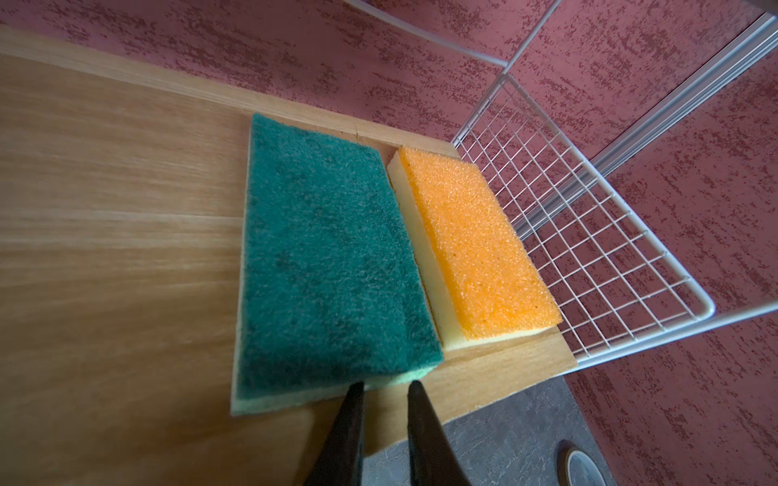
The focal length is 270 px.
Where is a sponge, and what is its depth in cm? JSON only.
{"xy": [336, 325], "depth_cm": 9.1}
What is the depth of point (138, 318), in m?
0.088
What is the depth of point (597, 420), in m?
0.542
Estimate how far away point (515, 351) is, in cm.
14.9
